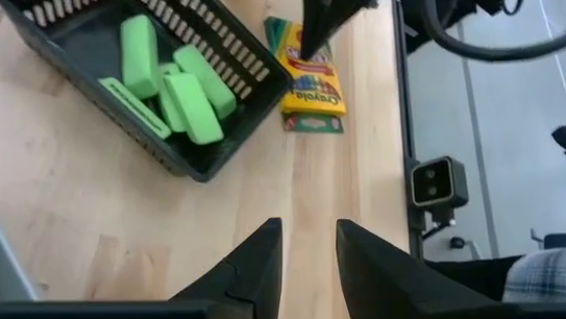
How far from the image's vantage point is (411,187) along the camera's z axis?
34.9 cm

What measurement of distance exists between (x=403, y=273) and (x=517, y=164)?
109.22 inches

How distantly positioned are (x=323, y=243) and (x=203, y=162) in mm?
121

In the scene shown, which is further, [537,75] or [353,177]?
[537,75]

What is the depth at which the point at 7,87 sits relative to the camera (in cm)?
20.0

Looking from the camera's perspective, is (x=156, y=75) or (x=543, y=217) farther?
(x=543, y=217)

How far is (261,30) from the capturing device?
32.5 cm

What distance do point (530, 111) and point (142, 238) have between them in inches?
127.93

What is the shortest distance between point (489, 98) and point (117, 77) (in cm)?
272.1

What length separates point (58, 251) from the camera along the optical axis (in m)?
0.186

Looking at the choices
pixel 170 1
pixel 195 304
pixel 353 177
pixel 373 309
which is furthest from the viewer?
pixel 353 177

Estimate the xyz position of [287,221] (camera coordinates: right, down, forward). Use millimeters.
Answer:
(3, 50, 271)

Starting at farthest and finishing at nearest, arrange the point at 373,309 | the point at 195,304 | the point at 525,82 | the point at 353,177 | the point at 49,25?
1. the point at 525,82
2. the point at 353,177
3. the point at 49,25
4. the point at 373,309
5. the point at 195,304

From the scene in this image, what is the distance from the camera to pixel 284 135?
0.299 m

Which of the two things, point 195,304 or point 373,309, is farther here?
point 373,309

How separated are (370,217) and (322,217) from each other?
5.8cm

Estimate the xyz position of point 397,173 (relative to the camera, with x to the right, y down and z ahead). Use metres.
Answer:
(0.122, 0.015, 0.360)

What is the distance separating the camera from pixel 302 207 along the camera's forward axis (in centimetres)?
28.4

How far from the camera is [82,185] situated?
204 millimetres

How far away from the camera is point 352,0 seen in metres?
0.280

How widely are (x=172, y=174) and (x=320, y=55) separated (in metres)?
0.202

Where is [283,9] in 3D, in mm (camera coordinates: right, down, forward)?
(0, -152, 350)

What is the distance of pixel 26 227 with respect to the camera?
183 mm
